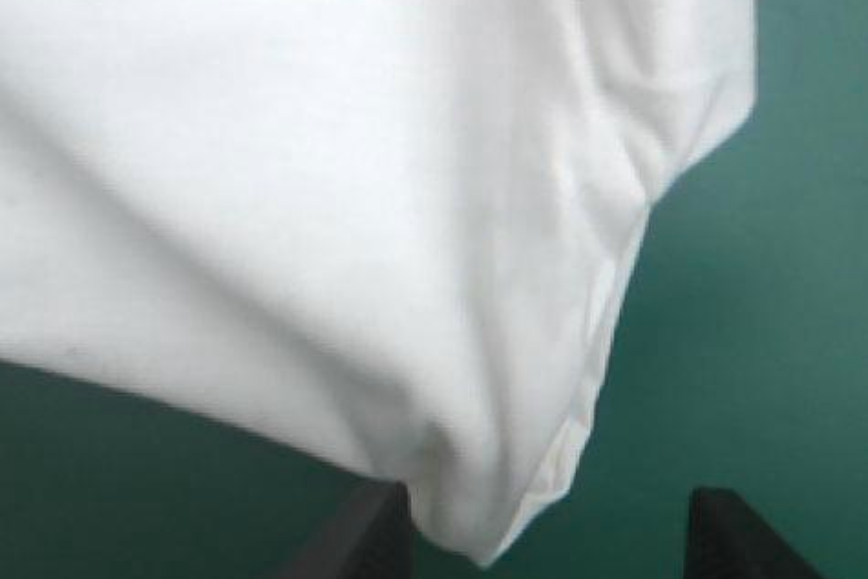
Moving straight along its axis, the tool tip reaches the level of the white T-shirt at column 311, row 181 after 0.046 m.
